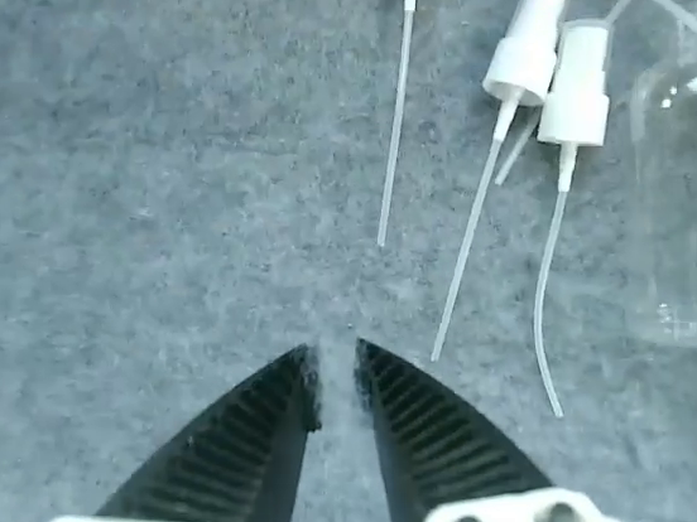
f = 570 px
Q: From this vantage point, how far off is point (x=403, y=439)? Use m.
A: 0.098 m.
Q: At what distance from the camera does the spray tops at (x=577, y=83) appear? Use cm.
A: 20.2 cm.
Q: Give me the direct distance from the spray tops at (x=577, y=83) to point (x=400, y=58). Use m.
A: 0.069 m.
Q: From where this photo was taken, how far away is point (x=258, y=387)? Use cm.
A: 11.6 cm.
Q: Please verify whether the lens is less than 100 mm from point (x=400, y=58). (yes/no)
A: No.
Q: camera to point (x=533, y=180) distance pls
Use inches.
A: 8.8 in.
